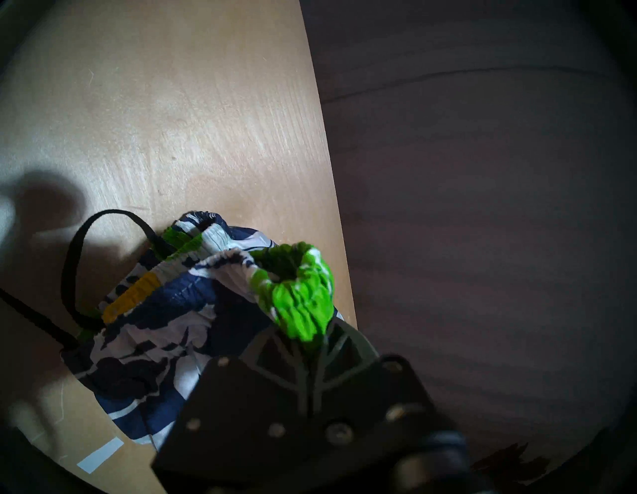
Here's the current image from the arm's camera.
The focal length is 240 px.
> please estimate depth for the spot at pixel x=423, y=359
107.8 cm
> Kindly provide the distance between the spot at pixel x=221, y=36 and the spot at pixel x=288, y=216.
17.9 cm
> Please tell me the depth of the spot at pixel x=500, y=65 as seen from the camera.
48.6 cm
